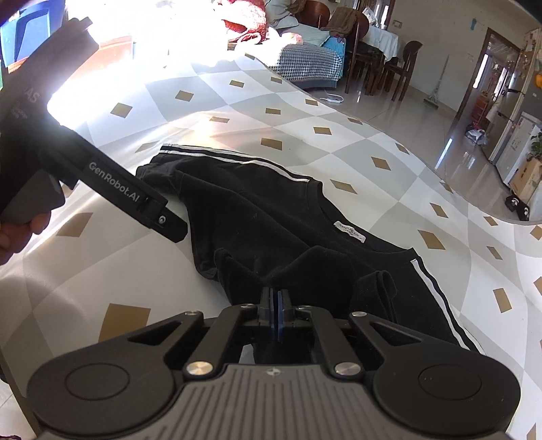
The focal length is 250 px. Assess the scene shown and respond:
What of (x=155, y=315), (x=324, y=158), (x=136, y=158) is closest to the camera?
(x=155, y=315)

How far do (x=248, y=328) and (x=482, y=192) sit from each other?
2.114 metres

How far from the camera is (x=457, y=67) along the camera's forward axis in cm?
271.0

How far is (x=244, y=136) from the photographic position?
48.2cm

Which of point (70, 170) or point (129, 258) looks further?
point (129, 258)

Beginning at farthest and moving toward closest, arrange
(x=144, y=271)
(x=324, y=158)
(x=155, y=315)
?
1. (x=324, y=158)
2. (x=144, y=271)
3. (x=155, y=315)

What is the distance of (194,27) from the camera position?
668 millimetres

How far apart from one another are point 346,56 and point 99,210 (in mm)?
2285

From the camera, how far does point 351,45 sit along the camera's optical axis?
1.642m

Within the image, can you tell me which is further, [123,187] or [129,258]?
[129,258]

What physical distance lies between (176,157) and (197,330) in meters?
0.342

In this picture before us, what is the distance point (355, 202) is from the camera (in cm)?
36.6

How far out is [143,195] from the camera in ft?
0.389

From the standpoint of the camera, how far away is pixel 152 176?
29.0cm

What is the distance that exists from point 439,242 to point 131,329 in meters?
0.426

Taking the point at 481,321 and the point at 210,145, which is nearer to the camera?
the point at 481,321

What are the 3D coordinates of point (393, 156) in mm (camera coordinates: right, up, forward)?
(307, 201, 570)

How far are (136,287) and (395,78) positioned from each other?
3.348 m

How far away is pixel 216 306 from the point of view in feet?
0.721

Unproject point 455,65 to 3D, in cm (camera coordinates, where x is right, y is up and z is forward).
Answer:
(316.4, 293.5, 271.1)

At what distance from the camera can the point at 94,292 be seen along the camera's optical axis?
0.199 m

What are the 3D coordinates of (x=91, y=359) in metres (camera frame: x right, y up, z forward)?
(-0.049, -0.034, 0.049)

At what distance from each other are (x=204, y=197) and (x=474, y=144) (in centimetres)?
352.1
